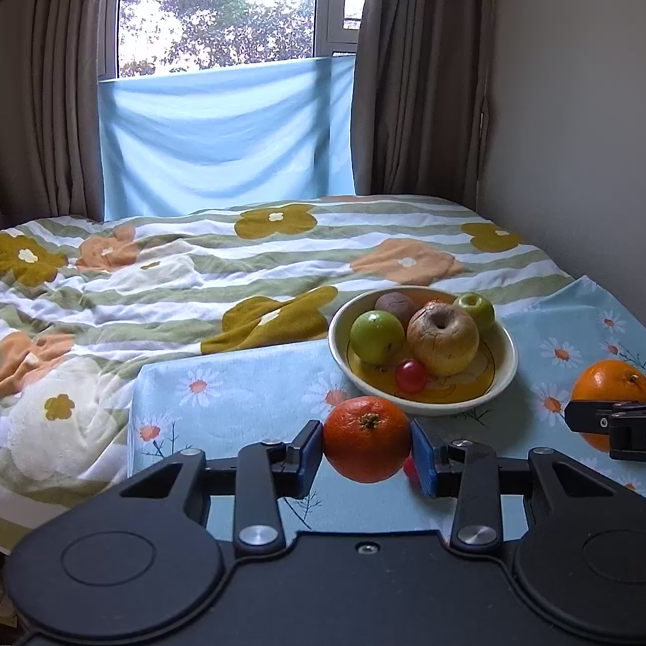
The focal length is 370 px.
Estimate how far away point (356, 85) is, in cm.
119.6
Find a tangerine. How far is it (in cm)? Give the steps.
Position in the image: (366, 439)
Edge pixels: (366, 396), (366, 483)
Apparent size = 483 - 396 = 87 px
Physical size ≈ 3.5 cm
Distance from the camera = focal length × physical size / apparent size = 370 × 3.5 / 87 = 14.9 cm
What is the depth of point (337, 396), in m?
0.36
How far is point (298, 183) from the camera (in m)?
1.51
